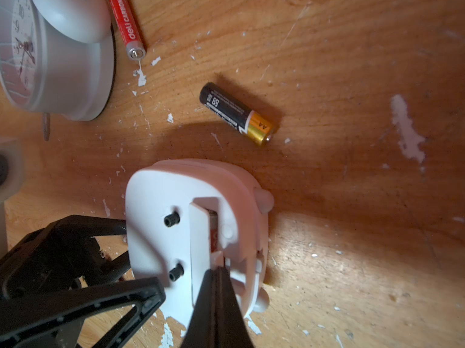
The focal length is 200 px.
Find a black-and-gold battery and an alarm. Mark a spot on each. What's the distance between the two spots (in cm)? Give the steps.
Black-and-gold battery: at (236, 113), depth ≈ 11.4 cm
Alarm: at (172, 191), depth ≈ 11.0 cm
Gap across the image ≈ 5.3 cm
Depth gap = 11.4 - 11.0 = 0.4 cm
Total distance = sqrt(gap across the image^2 + depth gap^2) = sqrt(5.3^2 + 0.4^2) = 5.3 cm
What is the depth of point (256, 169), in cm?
12.7
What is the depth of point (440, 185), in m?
0.08
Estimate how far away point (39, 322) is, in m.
0.10
